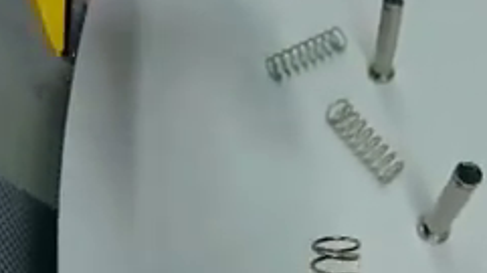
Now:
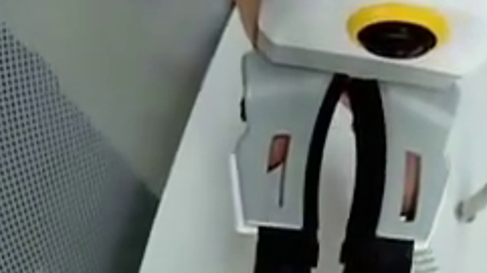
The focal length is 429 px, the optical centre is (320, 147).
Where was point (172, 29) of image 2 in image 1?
[29, 39]
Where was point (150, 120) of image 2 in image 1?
[31, 129]
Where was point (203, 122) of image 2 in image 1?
[82, 110]
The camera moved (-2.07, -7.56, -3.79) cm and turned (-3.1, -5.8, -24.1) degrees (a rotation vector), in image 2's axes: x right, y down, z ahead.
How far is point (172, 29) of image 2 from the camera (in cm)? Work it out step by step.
Same point in image 1: (29, 39)
Lens distortion: too large to triangulate
Depth ≈ 29.7 cm
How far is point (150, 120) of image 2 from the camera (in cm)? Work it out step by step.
Same point in image 1: (31, 129)
Lens distortion: too large to triangulate
Depth ≈ 28.6 cm
